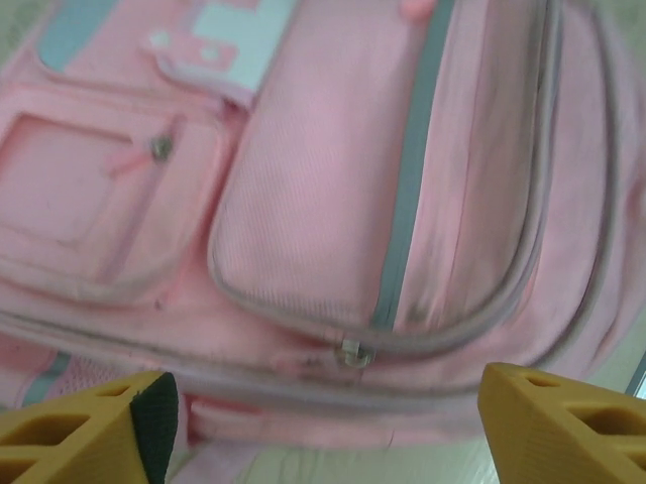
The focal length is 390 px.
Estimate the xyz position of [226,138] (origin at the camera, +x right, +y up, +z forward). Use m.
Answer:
(-0.049, 0.053, 0.208)

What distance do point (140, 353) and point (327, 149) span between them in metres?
0.13

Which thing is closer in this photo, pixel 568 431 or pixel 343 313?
pixel 568 431

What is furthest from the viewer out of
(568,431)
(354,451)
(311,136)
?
(354,451)

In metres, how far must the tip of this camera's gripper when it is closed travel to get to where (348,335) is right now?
0.07

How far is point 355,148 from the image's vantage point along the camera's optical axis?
0.20 meters

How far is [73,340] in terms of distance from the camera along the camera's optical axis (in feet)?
0.60

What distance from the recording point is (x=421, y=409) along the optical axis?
0.558ft

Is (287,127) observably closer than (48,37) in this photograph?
Yes

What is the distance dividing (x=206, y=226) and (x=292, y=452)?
0.487 ft

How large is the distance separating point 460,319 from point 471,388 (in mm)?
29

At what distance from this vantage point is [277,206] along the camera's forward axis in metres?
0.19

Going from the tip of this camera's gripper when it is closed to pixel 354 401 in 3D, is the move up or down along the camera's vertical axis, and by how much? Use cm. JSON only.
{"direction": "down", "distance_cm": 3.5}

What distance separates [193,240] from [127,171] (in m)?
0.06

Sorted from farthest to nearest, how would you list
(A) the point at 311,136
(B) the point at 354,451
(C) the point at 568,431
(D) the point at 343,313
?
(B) the point at 354,451 > (A) the point at 311,136 > (D) the point at 343,313 > (C) the point at 568,431

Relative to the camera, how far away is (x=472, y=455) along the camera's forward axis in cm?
23.4

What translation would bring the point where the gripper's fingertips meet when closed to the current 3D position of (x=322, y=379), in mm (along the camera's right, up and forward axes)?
(1, -27, 77)

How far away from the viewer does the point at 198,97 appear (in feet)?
0.74

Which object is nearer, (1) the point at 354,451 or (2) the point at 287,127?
(2) the point at 287,127

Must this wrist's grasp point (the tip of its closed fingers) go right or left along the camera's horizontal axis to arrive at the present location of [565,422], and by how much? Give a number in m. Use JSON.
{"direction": "right", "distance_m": 0.040}

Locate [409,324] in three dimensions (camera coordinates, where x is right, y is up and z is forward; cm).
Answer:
(3.8, -3.5, 16.3)

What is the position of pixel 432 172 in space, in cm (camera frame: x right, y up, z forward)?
(5.4, 3.2, 18.6)

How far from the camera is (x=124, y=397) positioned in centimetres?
7.6

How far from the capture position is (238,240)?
0.18 metres

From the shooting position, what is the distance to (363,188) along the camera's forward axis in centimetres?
19.1

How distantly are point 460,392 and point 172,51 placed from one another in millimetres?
244
